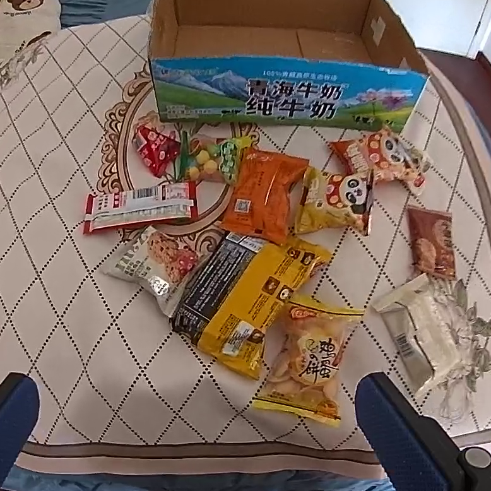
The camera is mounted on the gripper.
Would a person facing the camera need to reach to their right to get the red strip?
yes
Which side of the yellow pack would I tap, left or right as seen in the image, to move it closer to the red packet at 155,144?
right
